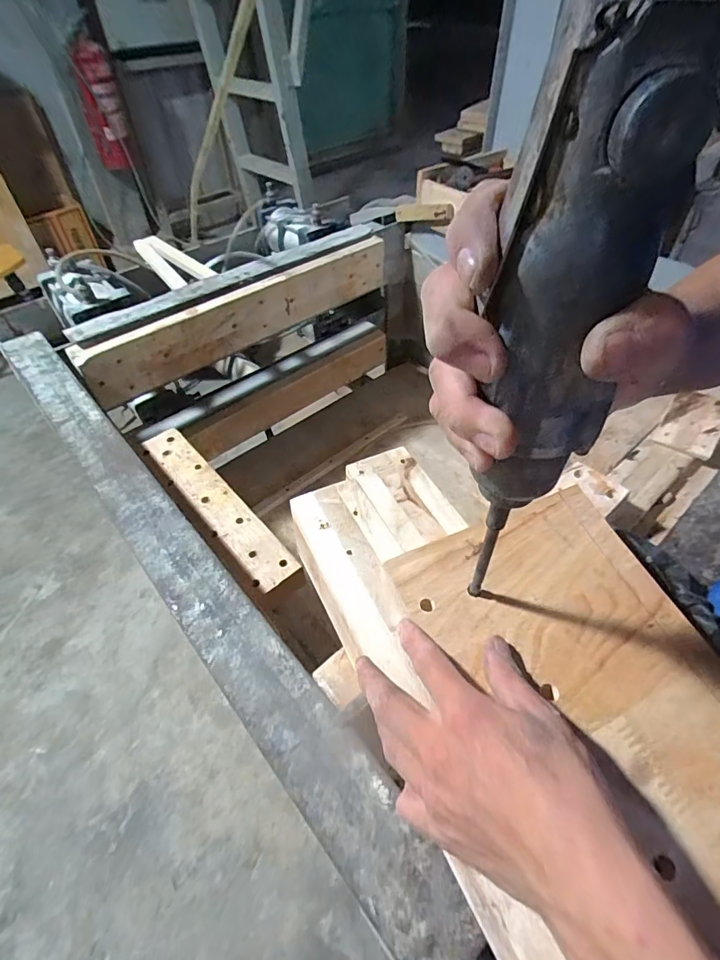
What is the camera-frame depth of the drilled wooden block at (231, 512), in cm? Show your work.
Edges: (155, 436), (282, 583)
Real span across the view: about 25.1 cm
Span in pixels = sqrt((282 - 155)^2 + (583 - 436)^2) = 194 px
Focal length: about 460 px
Depth = focal length * real span / span in pixels = 460 * 25.1 / 194 = 59.5 cm
